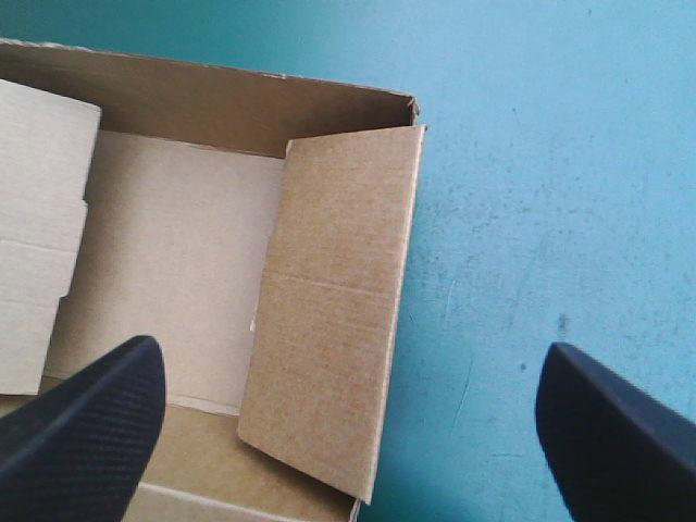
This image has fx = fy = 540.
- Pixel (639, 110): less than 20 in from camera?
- yep
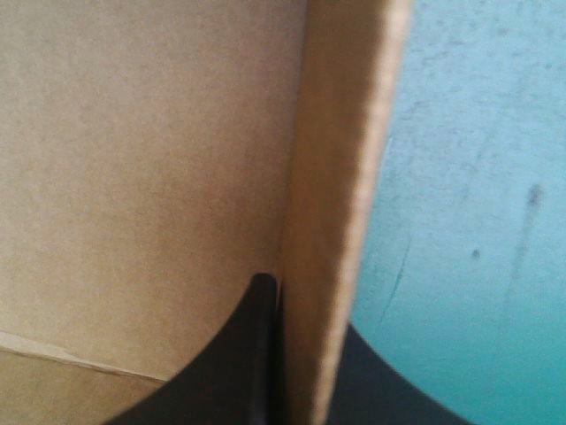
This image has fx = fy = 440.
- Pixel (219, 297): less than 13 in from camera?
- yep
